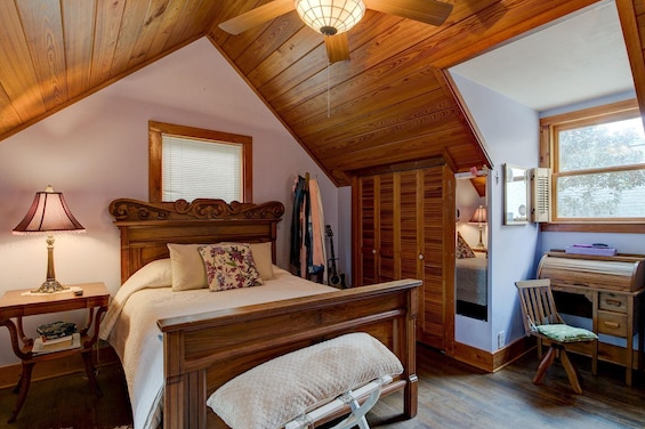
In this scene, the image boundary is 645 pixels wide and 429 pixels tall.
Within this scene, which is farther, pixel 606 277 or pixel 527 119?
pixel 527 119

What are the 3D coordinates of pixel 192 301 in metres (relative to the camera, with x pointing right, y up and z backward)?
(-0.91, -0.62, -2.41)

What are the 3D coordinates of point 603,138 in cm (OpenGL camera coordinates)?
(268, 72, -311)

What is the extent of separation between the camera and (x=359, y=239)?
4.17 m

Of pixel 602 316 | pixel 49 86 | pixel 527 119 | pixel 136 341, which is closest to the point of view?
pixel 136 341

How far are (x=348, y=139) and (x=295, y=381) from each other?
268 cm

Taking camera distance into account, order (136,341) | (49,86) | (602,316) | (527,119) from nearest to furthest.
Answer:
(136,341) → (49,86) → (602,316) → (527,119)

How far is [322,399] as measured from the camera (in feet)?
4.81

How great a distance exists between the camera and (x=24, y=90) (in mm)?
2161

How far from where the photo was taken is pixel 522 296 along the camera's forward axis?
2.78m

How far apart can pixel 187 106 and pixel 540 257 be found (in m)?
3.91

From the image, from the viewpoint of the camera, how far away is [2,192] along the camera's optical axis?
105 inches

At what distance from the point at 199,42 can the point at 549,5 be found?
3029 millimetres

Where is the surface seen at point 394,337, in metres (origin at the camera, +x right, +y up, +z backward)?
(0.49, -0.83, -2.26)

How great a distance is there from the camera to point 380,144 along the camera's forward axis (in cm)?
344

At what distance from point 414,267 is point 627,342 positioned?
180 centimetres

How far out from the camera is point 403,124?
3029mm

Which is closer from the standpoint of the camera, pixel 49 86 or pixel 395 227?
pixel 49 86

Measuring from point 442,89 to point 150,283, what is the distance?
273 centimetres

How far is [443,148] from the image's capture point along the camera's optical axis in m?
3.05

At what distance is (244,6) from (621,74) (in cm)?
299

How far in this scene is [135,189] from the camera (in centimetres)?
316

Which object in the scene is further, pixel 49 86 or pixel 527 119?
pixel 527 119
